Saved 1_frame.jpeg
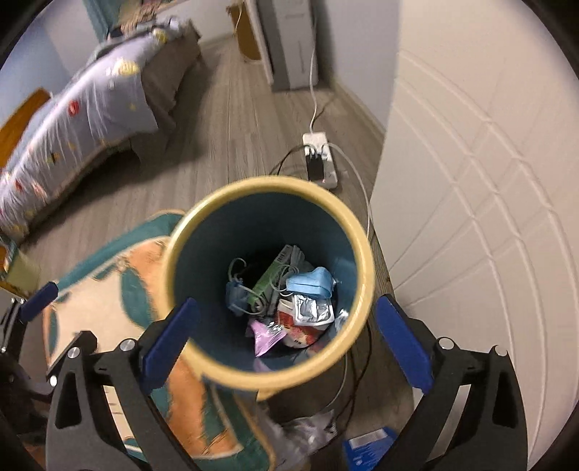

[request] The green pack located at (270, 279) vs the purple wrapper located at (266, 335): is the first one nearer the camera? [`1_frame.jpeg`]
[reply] no
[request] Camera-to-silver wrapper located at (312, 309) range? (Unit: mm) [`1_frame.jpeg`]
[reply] approx. 360 mm
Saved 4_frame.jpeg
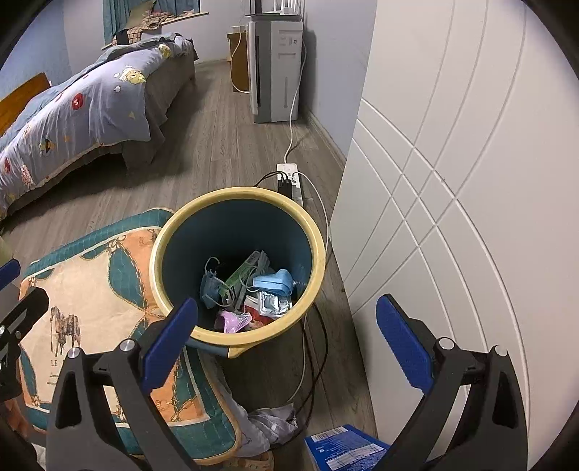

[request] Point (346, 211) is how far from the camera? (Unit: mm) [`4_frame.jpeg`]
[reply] approx. 489 mm
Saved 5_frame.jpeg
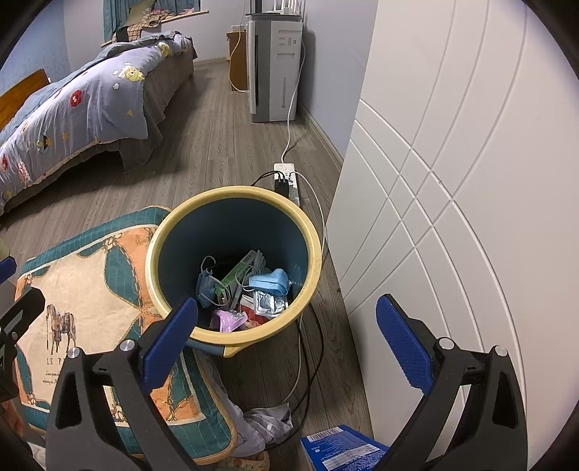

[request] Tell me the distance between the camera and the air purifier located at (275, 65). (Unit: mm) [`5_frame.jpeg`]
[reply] approx. 818 mm
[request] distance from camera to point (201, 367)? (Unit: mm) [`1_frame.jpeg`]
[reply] approx. 197 mm
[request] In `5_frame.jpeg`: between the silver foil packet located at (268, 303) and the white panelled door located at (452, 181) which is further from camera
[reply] the silver foil packet
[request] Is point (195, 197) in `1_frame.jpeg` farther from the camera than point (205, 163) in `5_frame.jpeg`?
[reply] no
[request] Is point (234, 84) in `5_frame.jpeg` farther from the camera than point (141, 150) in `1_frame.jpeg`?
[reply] yes
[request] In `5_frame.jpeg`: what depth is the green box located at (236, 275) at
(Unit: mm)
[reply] approx. 435 mm
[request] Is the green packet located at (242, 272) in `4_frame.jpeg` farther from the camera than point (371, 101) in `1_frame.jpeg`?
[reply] no
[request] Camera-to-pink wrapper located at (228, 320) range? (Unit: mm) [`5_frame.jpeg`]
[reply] approx. 360 mm
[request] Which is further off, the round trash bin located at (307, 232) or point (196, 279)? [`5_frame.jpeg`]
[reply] point (196, 279)
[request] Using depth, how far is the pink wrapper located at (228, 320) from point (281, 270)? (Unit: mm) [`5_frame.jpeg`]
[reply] approx. 149 mm
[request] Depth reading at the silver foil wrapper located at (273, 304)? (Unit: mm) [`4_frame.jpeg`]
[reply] approx. 417 mm
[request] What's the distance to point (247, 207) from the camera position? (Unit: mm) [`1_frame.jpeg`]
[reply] approx. 319 mm
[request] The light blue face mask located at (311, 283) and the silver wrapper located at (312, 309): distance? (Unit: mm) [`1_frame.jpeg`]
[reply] approx. 47 mm
